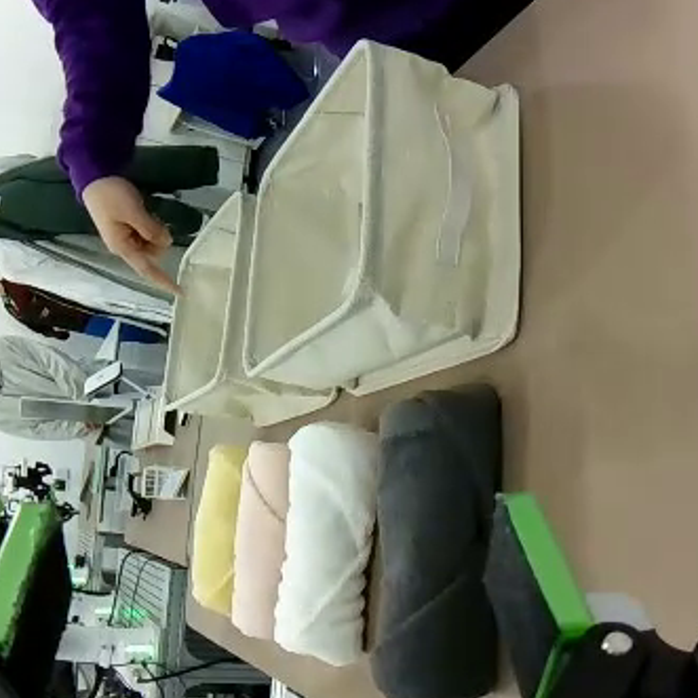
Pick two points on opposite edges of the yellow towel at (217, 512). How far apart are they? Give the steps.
Actual size ≈ 21.1 cm
Edge pixels: (208, 606), (224, 445)
Size in the image = √((224 − 208)² + (606 − 445)²) = 162 px
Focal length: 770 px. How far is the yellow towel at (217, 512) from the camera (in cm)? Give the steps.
Depth = focal length × actual size / size in the image = 770 × 21.1 / 162 = 100.3 cm
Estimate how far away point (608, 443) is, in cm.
42.7
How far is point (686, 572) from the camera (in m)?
0.349
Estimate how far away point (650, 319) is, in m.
0.413
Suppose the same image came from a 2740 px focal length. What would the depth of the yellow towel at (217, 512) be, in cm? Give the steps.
Depth = focal length × actual size / size in the image = 2740 × 21.1 / 162 = 356.9 cm
